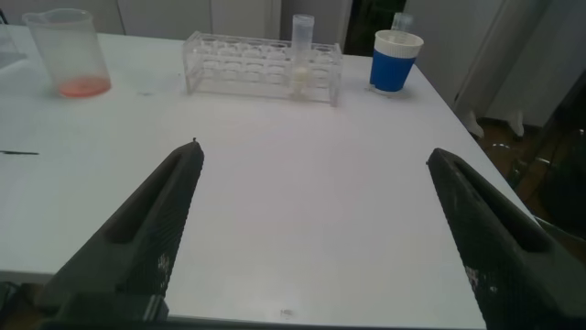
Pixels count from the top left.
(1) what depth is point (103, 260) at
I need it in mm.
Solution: Maybe 69 millimeters.
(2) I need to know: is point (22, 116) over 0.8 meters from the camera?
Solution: Nope.
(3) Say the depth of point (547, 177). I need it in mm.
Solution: Point (547, 177) sits about 1322 millimeters away.
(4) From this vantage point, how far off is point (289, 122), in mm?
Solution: It's 426 millimeters away.
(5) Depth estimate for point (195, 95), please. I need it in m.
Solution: I'd estimate 0.466 meters.
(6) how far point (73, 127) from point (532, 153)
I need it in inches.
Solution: The distance is about 49.6 inches.
